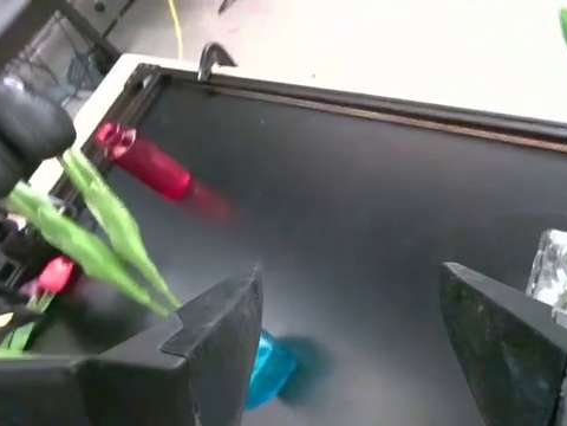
(1) How far is the surface at (160, 193) from where the picture was taken in cm?
Solution: 57.8
(2) Am I right that the surface at (390, 232) is closer to the camera than the surface at (116, 322), or not? (yes/no)
Solution: yes
(3) distance camera the surface at (190, 17)
In cm, please.
Solution: 249.8
(4) is the camera less than 110 centimeters away from the surface at (126, 126)
(yes/no)
Solution: yes
(5) How far would I have to move to get from the surface at (190, 17) to the surface at (390, 232) in a straight line in cm?
Solution: 253.5
(6) How far back from the surface at (143, 172) is the surface at (428, 30) along the optical axis in cm?
Solution: 110.6
(7) How far off is the surface at (428, 30) from the surface at (143, 172) in cm?
Solution: 157.5
